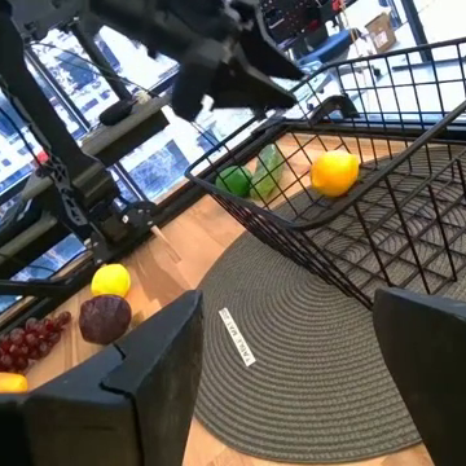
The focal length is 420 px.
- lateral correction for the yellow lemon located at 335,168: right
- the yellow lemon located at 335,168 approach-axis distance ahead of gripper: 384 mm
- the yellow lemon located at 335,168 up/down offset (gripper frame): down: 45 mm
